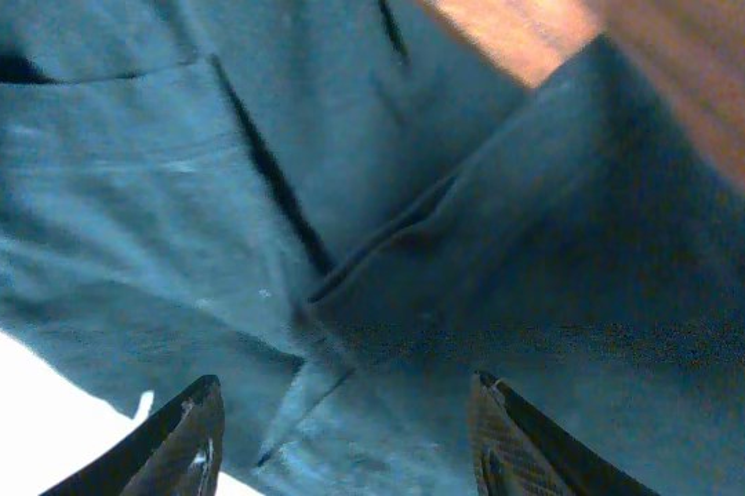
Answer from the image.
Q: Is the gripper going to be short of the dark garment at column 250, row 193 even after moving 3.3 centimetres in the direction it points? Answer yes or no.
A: yes
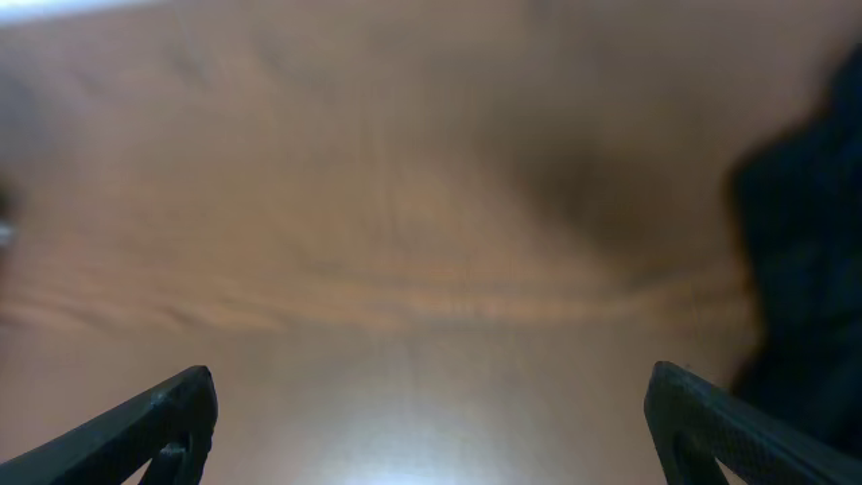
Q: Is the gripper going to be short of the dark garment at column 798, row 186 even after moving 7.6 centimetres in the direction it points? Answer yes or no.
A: yes
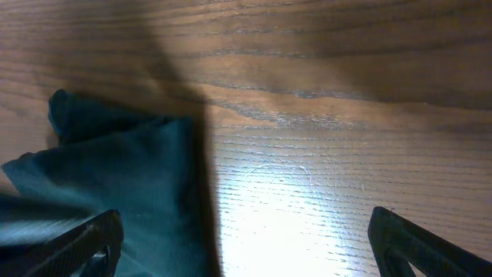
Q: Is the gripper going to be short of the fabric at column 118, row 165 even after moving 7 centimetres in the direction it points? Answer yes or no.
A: yes
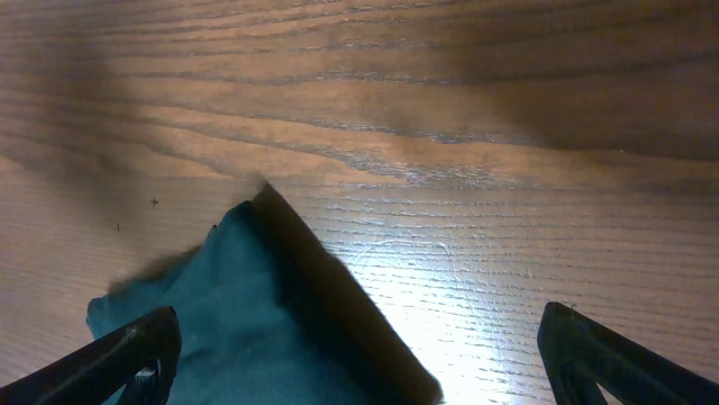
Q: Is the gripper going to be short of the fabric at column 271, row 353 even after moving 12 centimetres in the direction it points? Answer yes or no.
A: no
